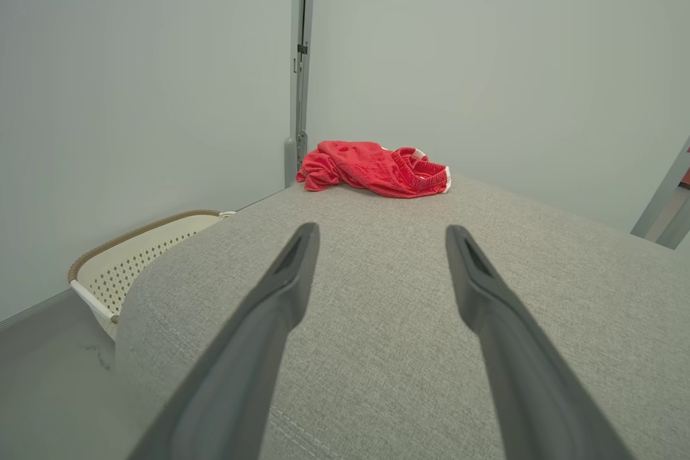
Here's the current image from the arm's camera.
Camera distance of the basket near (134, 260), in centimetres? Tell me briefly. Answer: From where the picture was taken, the basket near (134, 260) is about 62.8 centimetres away.
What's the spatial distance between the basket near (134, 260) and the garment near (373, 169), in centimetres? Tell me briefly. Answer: Going straight from the basket near (134, 260) to the garment near (373, 169) covers 54.6 centimetres.
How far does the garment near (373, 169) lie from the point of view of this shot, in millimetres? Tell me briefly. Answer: Looking through the camera, the garment near (373, 169) is about 432 millimetres away.
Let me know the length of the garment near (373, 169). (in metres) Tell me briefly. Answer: The span of the garment near (373, 169) along its longest direction is 0.218 metres.
